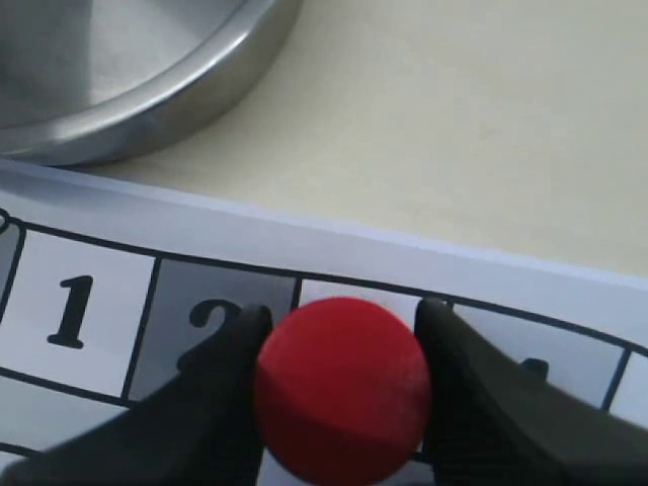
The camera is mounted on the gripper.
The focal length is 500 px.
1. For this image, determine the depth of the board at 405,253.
15.2 centimeters
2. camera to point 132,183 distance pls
16.3 centimeters
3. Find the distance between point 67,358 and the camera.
15.2 centimeters
